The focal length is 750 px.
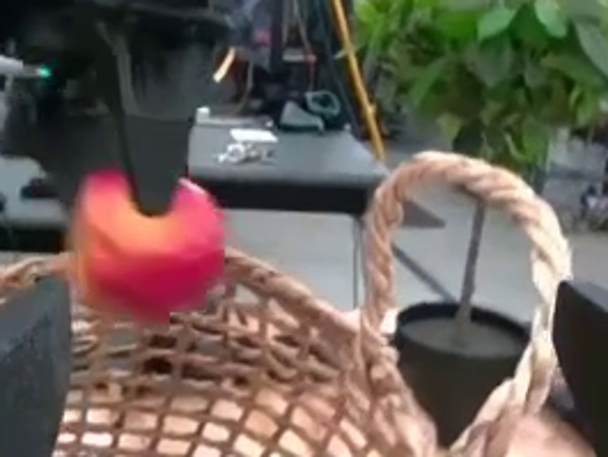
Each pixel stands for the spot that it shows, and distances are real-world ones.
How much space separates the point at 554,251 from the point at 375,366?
11.2 cm

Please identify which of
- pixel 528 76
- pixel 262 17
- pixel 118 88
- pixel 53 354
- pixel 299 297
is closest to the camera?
pixel 53 354

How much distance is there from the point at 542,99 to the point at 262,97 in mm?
1018

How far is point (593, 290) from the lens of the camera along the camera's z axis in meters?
0.102

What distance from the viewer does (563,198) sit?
5086 mm

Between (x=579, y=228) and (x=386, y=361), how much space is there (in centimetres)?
476.2

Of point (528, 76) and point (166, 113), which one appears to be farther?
point (528, 76)

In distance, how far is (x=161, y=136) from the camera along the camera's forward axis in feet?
0.901

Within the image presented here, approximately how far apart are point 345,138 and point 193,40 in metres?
1.126

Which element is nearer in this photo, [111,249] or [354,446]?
[111,249]

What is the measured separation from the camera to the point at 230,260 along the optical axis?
0.390 m

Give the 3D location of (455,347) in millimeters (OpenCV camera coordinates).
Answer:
(126, 99, 643)

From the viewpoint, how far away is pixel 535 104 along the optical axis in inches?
22.59

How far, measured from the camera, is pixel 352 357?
364mm

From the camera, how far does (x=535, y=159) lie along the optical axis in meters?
0.597

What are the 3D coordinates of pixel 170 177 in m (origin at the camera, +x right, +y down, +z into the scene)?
(-0.050, -0.019, 0.276)

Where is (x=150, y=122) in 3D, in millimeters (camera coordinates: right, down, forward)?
(-57, -39, 271)

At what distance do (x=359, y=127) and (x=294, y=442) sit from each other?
3.335ft

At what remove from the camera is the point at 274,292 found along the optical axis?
384mm

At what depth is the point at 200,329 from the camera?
453 millimetres

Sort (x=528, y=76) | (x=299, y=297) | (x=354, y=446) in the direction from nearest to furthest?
(x=299, y=297)
(x=354, y=446)
(x=528, y=76)

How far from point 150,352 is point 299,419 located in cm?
10.2

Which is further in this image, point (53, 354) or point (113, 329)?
point (113, 329)
